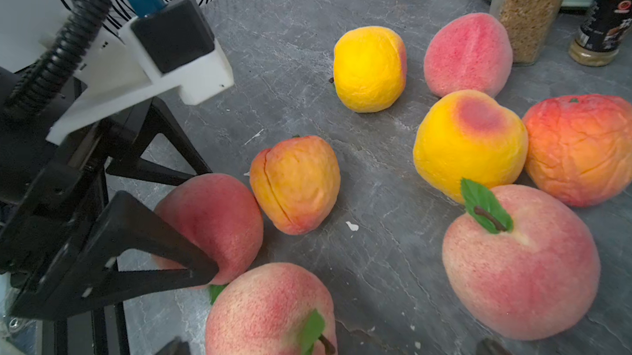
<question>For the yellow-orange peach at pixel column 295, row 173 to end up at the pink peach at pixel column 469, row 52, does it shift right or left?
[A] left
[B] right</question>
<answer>B</answer>
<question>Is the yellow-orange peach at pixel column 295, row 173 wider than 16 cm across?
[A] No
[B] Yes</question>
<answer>A</answer>
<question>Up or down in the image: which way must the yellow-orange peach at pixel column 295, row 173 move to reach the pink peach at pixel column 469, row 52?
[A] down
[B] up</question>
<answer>B</answer>
